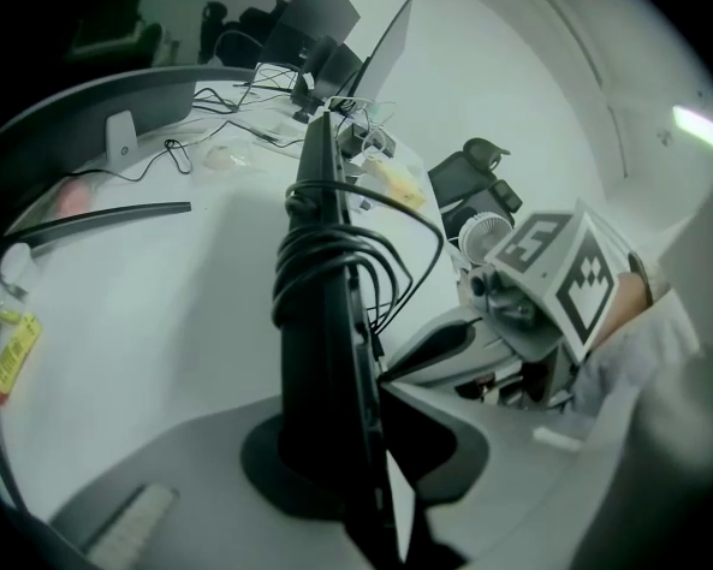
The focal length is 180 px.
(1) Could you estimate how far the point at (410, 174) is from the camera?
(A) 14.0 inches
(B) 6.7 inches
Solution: A
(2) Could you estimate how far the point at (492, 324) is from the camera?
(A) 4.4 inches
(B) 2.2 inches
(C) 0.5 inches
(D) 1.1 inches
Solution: A
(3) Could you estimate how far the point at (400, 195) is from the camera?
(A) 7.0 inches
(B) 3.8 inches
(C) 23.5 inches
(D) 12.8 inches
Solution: D
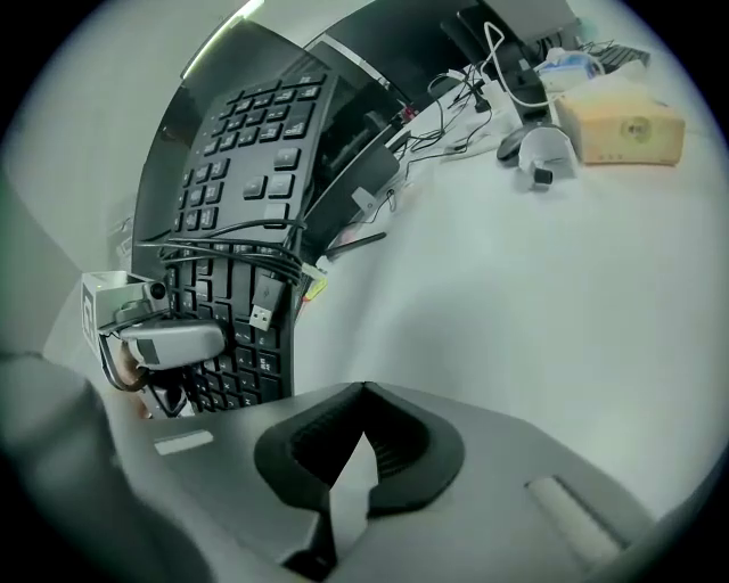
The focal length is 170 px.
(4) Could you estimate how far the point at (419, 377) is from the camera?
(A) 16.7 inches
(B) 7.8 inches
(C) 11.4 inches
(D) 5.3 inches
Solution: D
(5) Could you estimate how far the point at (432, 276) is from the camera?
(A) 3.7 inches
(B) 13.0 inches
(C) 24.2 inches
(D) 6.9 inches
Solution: D
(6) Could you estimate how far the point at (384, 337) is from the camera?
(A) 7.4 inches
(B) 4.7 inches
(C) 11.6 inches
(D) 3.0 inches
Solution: A
